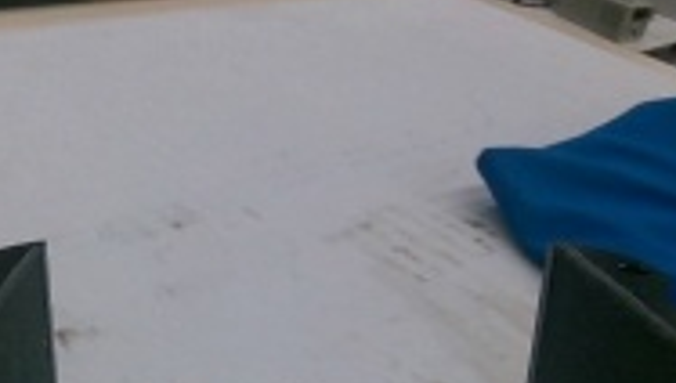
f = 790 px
So how far away from us is pixel x=92, y=81 in this picture in centimeters?
38.7 cm
Can you estimate how far pixel x=92, y=81 is from pixel x=583, y=146 in centimeters?
23.7 cm
Can you tell how far pixel x=384, y=370 is from the camera in centimeters?
24.2 cm
Pixel x=410, y=37 and pixel x=439, y=312: which of them is farther from the lens?
pixel x=410, y=37
Which has more distance from the camera: pixel x=142, y=366 or pixel x=276, y=106?
pixel x=276, y=106
Would you say pixel x=583, y=146 lies more than 81 cm from where the camera is? Answer yes or no.
no
